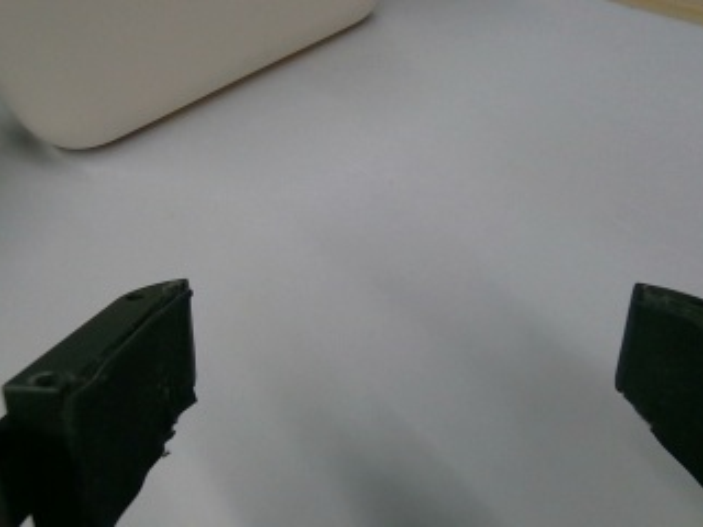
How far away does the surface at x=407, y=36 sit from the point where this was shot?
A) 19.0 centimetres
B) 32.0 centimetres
B)
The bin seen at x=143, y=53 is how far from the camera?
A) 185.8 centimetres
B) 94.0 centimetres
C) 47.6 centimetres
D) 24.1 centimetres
D)
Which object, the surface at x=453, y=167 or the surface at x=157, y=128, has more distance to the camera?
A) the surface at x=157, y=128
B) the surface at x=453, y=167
A)
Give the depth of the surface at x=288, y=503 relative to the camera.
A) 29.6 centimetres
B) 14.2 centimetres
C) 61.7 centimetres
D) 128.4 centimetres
B)
